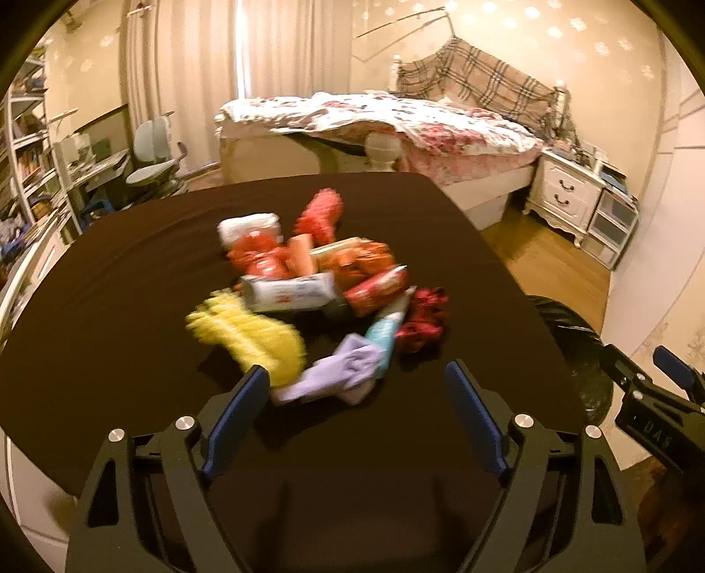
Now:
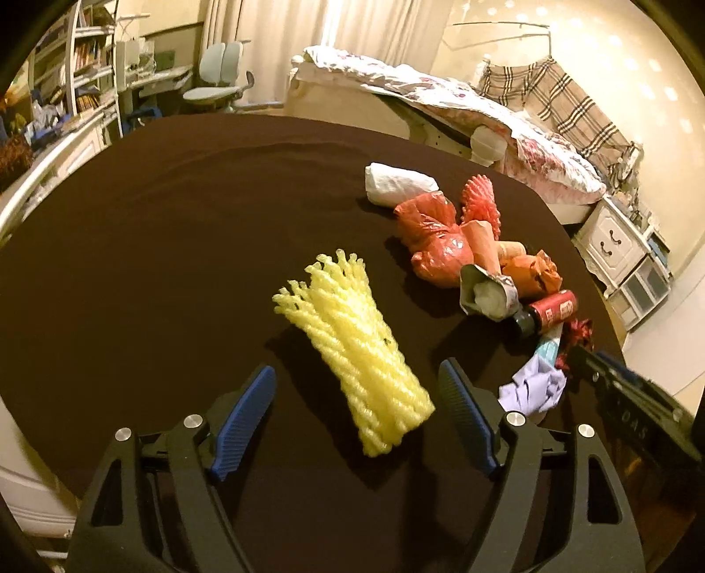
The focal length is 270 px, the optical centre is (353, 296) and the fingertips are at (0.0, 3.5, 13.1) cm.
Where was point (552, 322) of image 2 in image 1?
[373, 300]
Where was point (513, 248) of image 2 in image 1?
[344, 245]
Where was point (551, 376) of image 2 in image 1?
[353, 353]
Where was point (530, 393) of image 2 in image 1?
[315, 374]
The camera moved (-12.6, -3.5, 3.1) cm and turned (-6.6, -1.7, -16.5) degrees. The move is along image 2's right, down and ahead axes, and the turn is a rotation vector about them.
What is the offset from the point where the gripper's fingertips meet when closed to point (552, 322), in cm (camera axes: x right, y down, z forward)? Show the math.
Same point in image 1: (373, 300)
Lens distortion: too large to triangulate
Depth ≈ 15.5 cm
Right of the camera ≈ 14.4 cm
Down from the camera ≈ 1.9 cm
Offset = (right, down, depth) − fingertips = (14.4, 1.9, 15.5) − (0.0, 3.5, 13.1) = (14.4, -1.6, 2.4) cm
Is that point where the fingertips would close? no
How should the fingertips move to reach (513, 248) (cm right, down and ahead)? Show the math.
Same point in image 1: (344, 245)
Lens distortion: too large to triangulate
Depth ≈ 19.9 cm
Right of the camera ≈ 13.6 cm
Down from the camera ≈ -4.1 cm
Offset = (right, down, depth) − fingertips = (13.6, -4.1, 19.9) − (0.0, 3.5, 13.1) = (13.6, -7.6, 6.8) cm
Is that point where the fingertips would close? no
